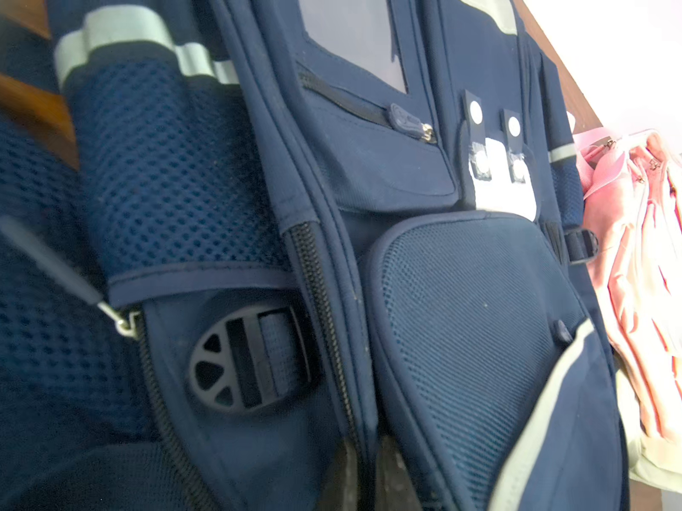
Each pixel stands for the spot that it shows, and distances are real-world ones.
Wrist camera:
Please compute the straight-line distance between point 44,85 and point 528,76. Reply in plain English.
The real-world distance between point 44,85 and point 528,76 is approximately 30.9 centimeters.
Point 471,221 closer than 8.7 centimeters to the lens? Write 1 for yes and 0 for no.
0
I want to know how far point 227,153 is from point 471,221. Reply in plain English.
From point 227,153 to point 471,221 it is 11.2 centimeters.
